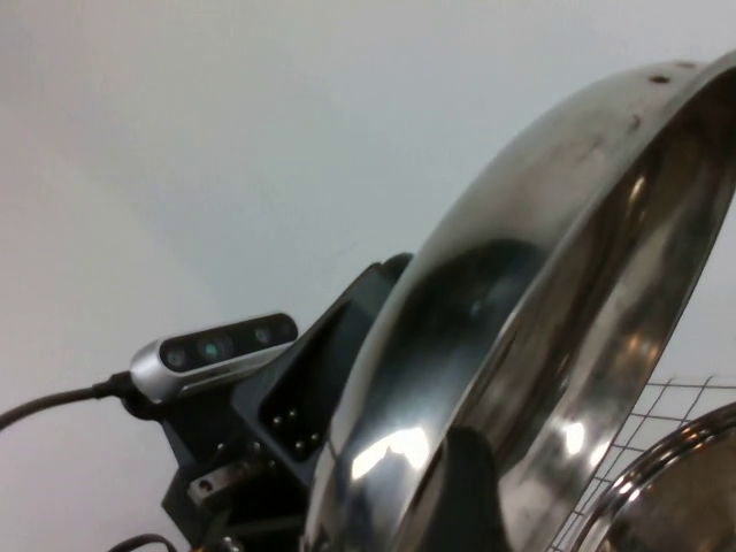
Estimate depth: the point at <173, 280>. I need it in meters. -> 1.002
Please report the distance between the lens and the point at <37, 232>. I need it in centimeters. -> 96.4
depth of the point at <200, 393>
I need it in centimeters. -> 28.8
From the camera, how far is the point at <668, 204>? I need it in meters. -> 0.214
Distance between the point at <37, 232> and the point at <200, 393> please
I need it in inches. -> 30.9
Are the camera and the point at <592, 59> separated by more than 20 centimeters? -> Yep
